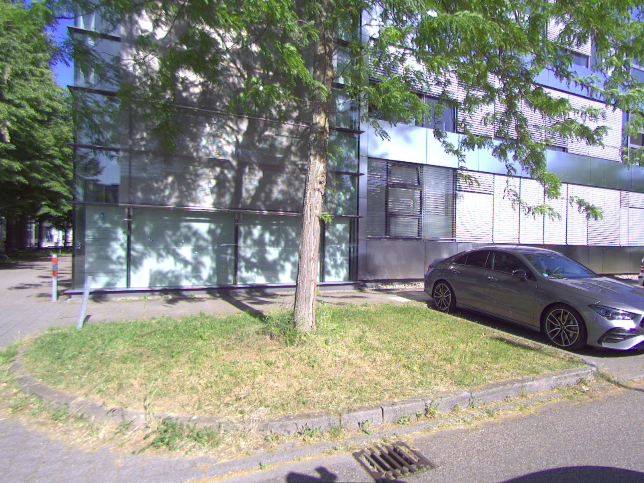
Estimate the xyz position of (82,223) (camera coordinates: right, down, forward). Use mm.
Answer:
(-4781, -347, 8271)

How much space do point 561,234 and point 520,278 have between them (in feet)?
32.5

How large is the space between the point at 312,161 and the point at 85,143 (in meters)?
5.44

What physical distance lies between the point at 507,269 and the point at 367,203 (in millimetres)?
4977

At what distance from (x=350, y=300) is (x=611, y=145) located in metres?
5.20

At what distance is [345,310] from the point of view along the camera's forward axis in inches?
284

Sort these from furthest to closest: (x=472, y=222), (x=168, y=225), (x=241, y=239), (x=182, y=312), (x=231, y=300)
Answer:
1. (x=472, y=222)
2. (x=241, y=239)
3. (x=168, y=225)
4. (x=231, y=300)
5. (x=182, y=312)

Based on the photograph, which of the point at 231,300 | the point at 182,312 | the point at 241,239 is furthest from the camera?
the point at 241,239

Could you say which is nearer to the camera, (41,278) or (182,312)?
(182,312)

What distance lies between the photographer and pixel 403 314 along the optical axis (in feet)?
22.9

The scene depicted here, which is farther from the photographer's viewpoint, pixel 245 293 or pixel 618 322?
pixel 245 293

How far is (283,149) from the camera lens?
9.39 meters

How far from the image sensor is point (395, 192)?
11988 millimetres

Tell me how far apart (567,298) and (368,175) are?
6875 mm

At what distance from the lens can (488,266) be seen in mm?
7134

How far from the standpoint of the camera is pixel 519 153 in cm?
718

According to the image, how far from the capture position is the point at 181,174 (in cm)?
864

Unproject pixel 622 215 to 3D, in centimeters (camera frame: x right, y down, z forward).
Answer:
(1264, -105, 1592)

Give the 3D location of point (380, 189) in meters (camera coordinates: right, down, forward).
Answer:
(1.76, -1.48, 11.79)

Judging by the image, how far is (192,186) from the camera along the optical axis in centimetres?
869

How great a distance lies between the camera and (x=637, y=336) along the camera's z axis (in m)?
5.08

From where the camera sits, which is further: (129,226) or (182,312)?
(129,226)

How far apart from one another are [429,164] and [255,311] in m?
7.63
